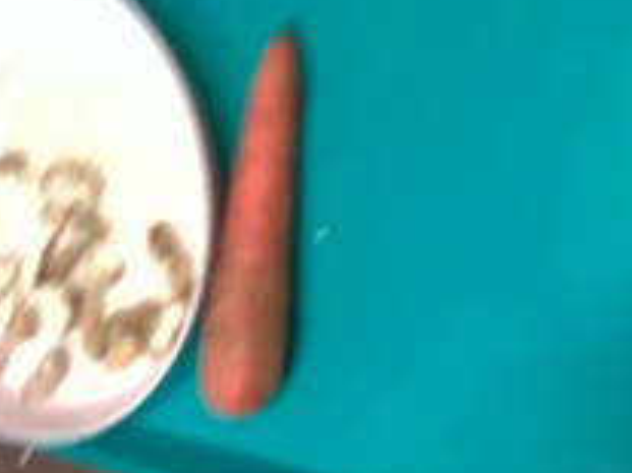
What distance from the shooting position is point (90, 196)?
0.375 meters

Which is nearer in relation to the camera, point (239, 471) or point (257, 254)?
point (257, 254)

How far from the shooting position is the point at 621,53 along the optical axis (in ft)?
0.951

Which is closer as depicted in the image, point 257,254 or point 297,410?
point 257,254

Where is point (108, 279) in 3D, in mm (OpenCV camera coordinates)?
(-76, 17, 380)

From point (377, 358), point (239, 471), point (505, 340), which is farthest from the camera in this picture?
point (239, 471)

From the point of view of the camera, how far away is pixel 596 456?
0.996ft

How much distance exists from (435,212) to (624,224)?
6.2 cm

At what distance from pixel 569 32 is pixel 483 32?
2.7cm

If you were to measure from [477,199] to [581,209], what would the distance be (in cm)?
3.4

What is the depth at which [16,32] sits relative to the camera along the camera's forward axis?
1.270 feet

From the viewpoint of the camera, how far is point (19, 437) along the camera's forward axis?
0.395m

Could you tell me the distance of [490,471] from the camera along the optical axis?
0.322m

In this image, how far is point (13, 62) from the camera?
0.393 meters

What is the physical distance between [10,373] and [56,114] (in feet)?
0.363

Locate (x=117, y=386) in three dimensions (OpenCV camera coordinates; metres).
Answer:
(-0.074, 0.058, 0.383)

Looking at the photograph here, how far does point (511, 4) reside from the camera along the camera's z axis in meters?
0.305

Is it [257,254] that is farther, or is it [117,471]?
[117,471]

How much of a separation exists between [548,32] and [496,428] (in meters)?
0.127

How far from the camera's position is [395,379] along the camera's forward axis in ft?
1.103

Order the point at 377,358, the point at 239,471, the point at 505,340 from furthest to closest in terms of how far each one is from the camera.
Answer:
the point at 239,471 → the point at 377,358 → the point at 505,340

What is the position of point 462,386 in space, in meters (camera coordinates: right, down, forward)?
(0.049, 0.050, 0.324)

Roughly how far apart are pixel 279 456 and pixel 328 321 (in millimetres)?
57
